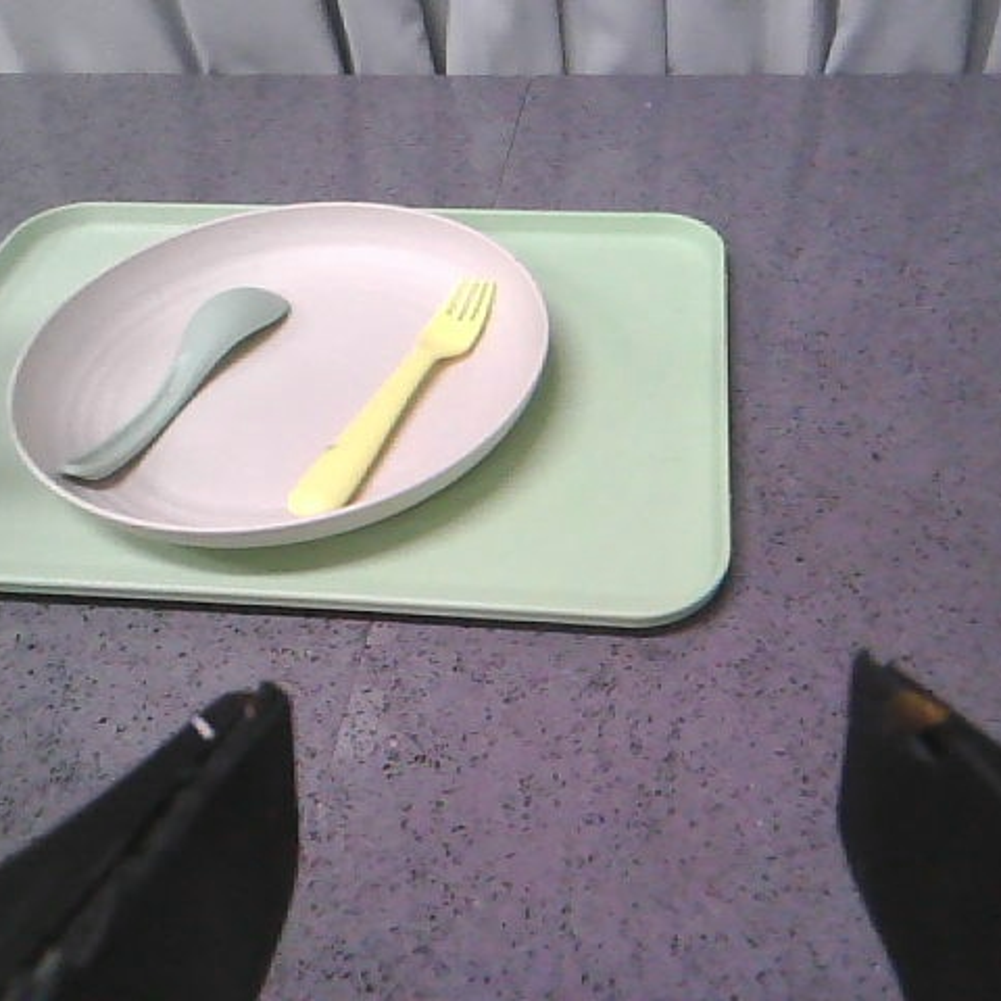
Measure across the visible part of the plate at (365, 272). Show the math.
Actual size ≈ 22.0 cm
Opposite edges: (13, 435), (546, 316)
Size in pixels = sqrt((546 - 13)^2 + (435 - 316)^2) = 546 px
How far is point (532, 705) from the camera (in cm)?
34.3
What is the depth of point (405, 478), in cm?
41.6
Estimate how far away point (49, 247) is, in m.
0.565
